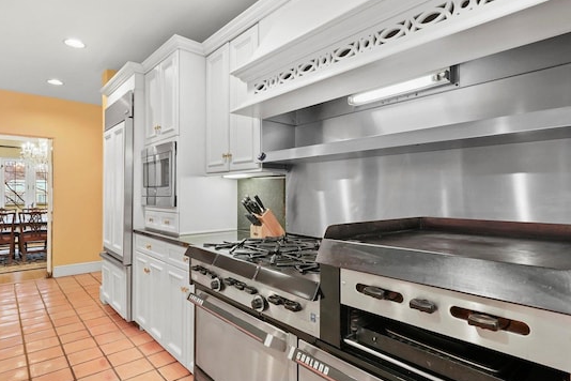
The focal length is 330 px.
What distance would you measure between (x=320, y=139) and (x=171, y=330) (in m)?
1.77

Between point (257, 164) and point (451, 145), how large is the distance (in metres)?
1.17

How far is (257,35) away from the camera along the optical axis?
2.20m

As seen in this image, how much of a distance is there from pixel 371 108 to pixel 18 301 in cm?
450

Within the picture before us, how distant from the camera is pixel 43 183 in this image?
9224 mm

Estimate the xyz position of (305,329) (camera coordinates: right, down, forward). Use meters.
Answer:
(0.08, 0.53, 1.25)

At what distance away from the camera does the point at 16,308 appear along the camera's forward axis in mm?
3563

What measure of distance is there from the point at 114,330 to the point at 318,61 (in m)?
2.96

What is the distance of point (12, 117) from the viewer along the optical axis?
4.65m

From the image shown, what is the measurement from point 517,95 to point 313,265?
109 cm

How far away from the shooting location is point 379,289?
974mm

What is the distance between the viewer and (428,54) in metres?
1.26

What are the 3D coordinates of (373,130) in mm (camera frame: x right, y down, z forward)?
(493, -338, 1847)

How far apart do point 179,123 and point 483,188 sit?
2114 millimetres

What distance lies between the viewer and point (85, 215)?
204 inches

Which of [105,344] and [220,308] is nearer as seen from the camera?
[220,308]

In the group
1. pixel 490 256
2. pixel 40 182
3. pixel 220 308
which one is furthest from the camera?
pixel 40 182

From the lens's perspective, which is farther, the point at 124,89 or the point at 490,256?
the point at 124,89

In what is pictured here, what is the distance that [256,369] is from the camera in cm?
150

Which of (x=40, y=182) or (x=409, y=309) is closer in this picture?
(x=409, y=309)

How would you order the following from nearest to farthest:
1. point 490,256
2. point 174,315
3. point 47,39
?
point 490,256 < point 174,315 < point 47,39

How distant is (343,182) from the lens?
78.6 inches

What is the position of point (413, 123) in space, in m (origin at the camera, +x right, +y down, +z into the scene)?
(0.65, -0.34, 1.67)
